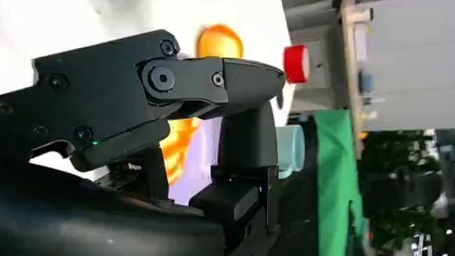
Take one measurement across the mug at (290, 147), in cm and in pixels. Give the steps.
Physical size ≈ 8.1 cm
Endpoints: (289, 125), (292, 173)
Size in the image = √((292 − 289)² + (173 − 125)²) = 48 px
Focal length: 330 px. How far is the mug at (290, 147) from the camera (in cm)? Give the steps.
Depth = focal length × physical size / size in the image = 330 × 8.1 / 48 = 55.7 cm
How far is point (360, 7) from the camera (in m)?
2.008
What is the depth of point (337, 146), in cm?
121.9
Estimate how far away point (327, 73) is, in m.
2.280
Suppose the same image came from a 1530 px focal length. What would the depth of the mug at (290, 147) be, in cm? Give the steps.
Depth = focal length × physical size / size in the image = 1530 × 8.1 / 48 = 258.2 cm
